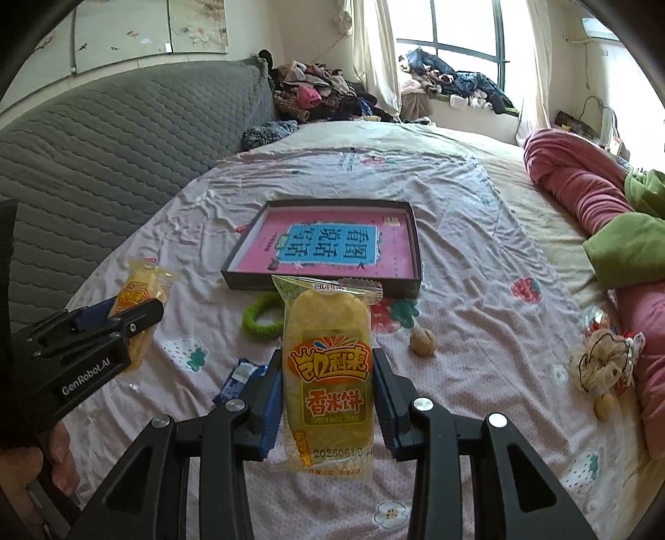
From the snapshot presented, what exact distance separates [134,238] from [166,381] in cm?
43.7

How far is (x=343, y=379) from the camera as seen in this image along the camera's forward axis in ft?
0.324

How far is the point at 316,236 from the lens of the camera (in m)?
0.456

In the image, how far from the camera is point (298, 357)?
0.335ft

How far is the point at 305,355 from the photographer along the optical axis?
4.02 inches

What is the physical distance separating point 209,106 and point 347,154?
72.2 cm

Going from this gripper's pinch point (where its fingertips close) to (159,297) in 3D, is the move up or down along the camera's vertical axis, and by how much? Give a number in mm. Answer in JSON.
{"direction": "up", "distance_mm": 31}

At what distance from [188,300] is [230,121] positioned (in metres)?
1.093

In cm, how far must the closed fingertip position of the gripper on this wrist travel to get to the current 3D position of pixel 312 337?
3.1

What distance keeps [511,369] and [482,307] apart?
0.101m

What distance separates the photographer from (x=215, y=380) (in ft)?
0.881

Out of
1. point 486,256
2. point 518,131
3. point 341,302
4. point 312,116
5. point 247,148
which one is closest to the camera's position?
point 341,302

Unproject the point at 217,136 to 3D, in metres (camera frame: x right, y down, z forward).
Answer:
(-0.517, -0.709, 0.931)

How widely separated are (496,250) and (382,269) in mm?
233

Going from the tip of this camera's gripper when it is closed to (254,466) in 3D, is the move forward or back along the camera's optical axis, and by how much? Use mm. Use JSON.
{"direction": "forward", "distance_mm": 62}

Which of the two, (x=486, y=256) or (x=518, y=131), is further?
(x=518, y=131)

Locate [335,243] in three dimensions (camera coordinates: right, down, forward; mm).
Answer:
(8, -82, 438)

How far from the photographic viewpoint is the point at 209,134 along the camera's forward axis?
0.881 metres

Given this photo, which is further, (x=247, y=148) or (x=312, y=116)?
(x=312, y=116)

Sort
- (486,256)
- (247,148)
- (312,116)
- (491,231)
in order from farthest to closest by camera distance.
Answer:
(312,116)
(247,148)
(491,231)
(486,256)

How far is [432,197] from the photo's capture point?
0.512m

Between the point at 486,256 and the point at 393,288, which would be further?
the point at 486,256

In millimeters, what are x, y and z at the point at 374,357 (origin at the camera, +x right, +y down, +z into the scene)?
(19, 29, 108)

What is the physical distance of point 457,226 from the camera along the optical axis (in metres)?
0.449

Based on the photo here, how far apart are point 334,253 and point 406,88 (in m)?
2.444

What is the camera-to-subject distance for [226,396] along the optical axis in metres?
0.236

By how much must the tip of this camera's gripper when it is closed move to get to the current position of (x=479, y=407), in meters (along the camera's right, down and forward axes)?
(0.153, 0.084, 0.082)
